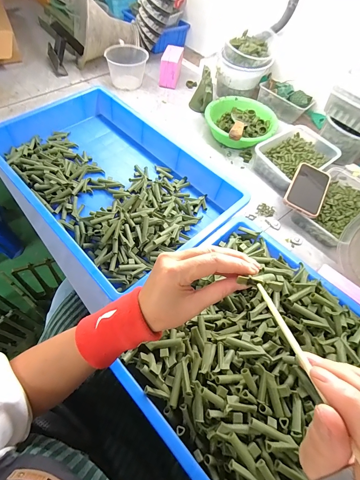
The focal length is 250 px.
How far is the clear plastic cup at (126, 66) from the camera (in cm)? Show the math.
Edges: (126, 44), (126, 90)
Real span ≈ 16.2 cm
Span in pixels = 90 - 44 = 46 px
Distance from the camera = focal length · real span / span in pixels = 250 · 16.2 / 46 = 88.0 cm
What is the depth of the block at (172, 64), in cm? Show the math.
Edges: (174, 45), (166, 88)
Real span ≈ 15.1 cm
Span in pixels = √((174 - 166)² + (88 - 45)²) = 44 px
Distance from the camera = focal length · real span / span in pixels = 250 · 15.1 / 44 = 85.8 cm
